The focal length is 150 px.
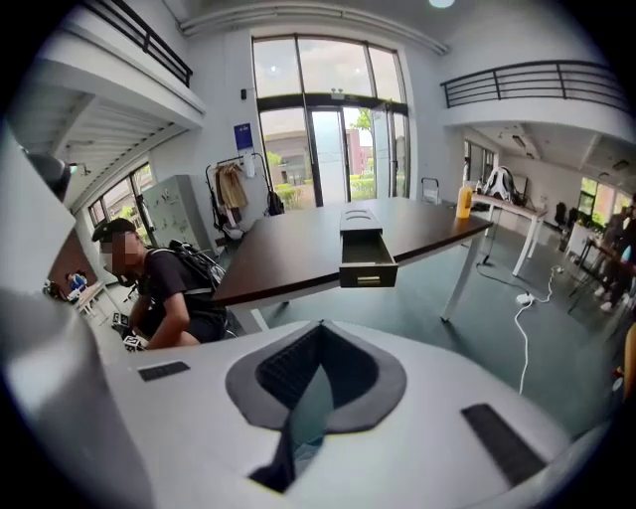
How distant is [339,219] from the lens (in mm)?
743

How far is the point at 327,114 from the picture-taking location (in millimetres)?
2530

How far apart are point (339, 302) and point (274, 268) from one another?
0.973m

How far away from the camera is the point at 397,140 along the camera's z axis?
2.992 metres

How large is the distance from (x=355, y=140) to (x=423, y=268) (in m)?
3.053

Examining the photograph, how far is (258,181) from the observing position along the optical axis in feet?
8.291

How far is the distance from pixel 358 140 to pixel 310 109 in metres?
1.239

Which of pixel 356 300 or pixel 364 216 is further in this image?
pixel 356 300

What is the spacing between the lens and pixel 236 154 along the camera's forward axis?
2269mm

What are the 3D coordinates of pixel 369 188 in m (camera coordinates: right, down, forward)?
(1.222, -1.504, 3.432)

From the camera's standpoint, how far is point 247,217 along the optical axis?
9.021ft

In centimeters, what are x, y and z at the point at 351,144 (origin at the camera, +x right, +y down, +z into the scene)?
(71.3, -235.1, 292.0)

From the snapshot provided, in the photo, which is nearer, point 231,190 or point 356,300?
point 356,300

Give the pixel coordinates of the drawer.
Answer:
(368, 260)

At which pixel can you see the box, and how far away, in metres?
(360, 219), 0.479 metres

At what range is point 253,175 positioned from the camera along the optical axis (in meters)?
2.382

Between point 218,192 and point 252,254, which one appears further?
point 218,192

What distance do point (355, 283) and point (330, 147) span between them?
134.77 inches

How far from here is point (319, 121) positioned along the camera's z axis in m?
2.572
